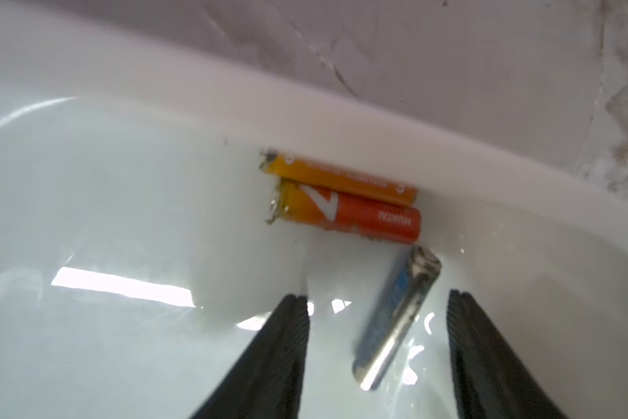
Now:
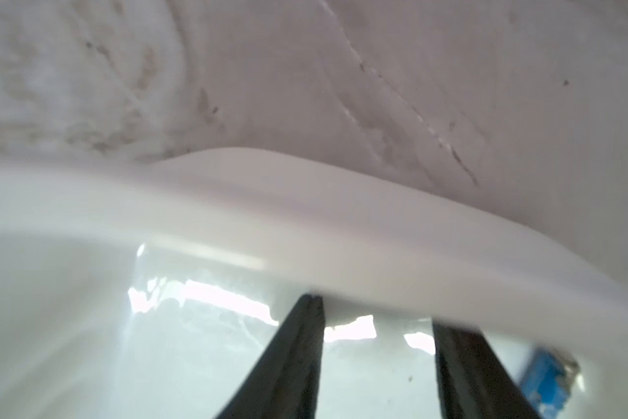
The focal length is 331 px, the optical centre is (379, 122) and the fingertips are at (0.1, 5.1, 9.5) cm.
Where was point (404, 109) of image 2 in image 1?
[281, 24]
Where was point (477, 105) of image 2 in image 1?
[359, 23]
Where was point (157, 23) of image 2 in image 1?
out of view
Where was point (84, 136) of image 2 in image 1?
out of view
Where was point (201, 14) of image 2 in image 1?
out of view
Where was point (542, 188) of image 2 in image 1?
[424, 107]
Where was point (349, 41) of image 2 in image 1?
out of view
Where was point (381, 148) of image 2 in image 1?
[257, 65]
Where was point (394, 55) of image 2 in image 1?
out of view
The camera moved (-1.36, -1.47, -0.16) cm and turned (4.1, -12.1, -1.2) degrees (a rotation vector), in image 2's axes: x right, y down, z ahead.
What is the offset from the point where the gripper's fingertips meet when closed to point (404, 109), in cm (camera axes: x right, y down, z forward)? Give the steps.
In image 1: (281, 24)
Lens distortion: small, but non-square pixels can throw off triangulation
Estimated depth ≈ 9.4 cm
Right of the camera = (x - centre x) × depth / focal length = (404 - 379) × 9.4 / 331 = 0.7 cm
Down from the camera = (y - centre y) × depth / focal length = (109 - 122) × 9.4 / 331 = -0.4 cm
Offset = (right, down, depth) - fingertips = (0.7, -0.4, 9.4) - (0.1, 5.1, 9.5) = (0.6, -5.5, -0.1) cm
Would closing now pinch that exact spot? no
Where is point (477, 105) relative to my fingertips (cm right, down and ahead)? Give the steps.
In image 1: (359, 23)
Lens distortion: small
With the camera's turn undone = (359, 23) rotated by (-4.1, 12.1, 1.2) degrees = (431, 48)
Shift in y = 48 - 105 = -57 px
Pixels from centre = 48 - 122 = -74 px
Depth = (focal length × move down - pixels from centre × move ahead) / shift = (331 × (-1.47) - (-74) × (-0.16)) / (-57) = (-486.57 - 11.84) / (-57) = -498.41 / (-57) = 8.7 cm
Right of the camera = (x - centre x) × depth / focal length = (477 - 379) × 8.7 / 331 = 2.6 cm
Down from the camera = (y - centre y) × depth / focal length = (105 - 122) × 8.7 / 331 = -0.4 cm
Offset = (right, down, depth) - fingertips = (2.6, -0.4, 8.7) - (0.1, 5.1, 9.5) = (2.5, -5.5, -0.8) cm
Would closing now pinch that exact spot? no
